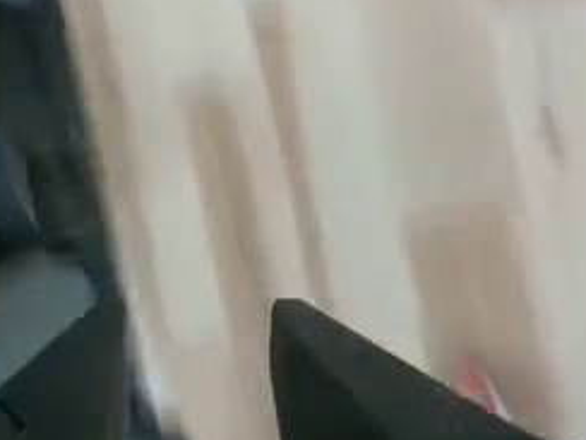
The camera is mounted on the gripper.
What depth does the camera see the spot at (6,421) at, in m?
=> 0.067 m
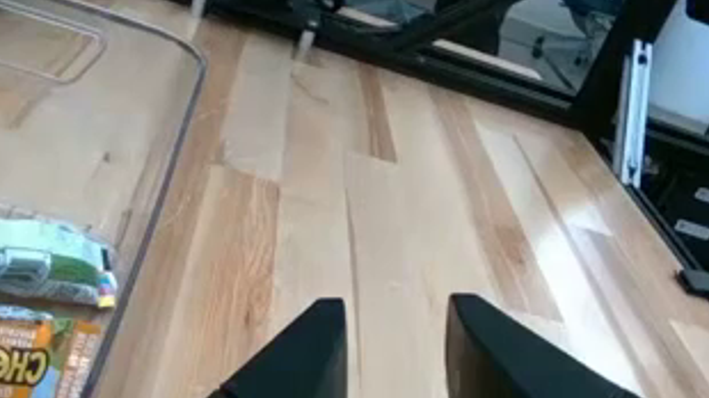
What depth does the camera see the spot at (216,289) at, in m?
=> 0.367 m
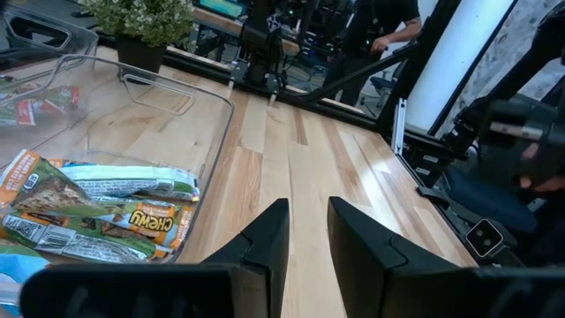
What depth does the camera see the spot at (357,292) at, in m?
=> 0.075 m
